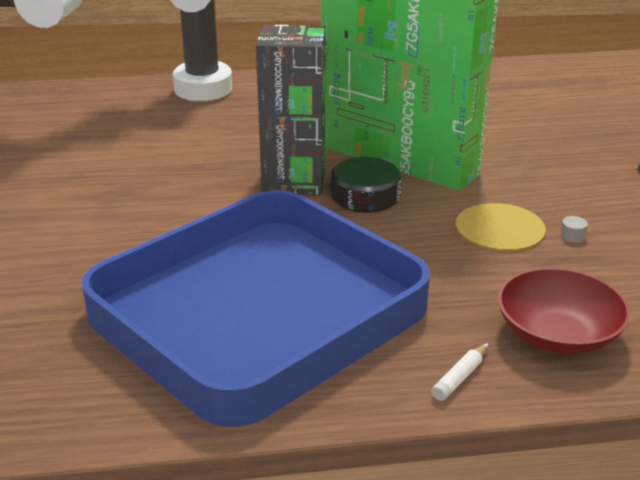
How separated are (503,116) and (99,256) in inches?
24.45

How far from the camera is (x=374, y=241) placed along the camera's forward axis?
97.1 cm

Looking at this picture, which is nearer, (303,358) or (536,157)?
(303,358)

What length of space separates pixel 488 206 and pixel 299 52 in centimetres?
28.7

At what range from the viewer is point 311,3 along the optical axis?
4.28 metres

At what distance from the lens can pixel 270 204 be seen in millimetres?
1057

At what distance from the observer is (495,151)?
4.041ft

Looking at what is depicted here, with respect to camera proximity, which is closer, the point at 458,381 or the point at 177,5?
the point at 458,381

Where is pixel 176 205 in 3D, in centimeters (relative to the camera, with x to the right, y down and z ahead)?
(-17.2, -4.1, 111.2)

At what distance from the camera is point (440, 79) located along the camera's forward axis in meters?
1.08

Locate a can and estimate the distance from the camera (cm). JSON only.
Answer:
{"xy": [366, 184], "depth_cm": 108.2}

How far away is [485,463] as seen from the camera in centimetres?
194.9

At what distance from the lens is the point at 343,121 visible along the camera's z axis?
3.941ft

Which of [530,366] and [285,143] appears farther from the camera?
[285,143]

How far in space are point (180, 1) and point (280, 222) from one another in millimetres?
412

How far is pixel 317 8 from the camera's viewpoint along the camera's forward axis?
429.1 cm

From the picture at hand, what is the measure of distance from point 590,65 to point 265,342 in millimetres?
863

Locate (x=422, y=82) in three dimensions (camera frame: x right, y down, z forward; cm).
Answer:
(12.2, -18.7, 110.2)

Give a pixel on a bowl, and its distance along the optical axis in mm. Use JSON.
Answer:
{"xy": [563, 310], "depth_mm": 926}
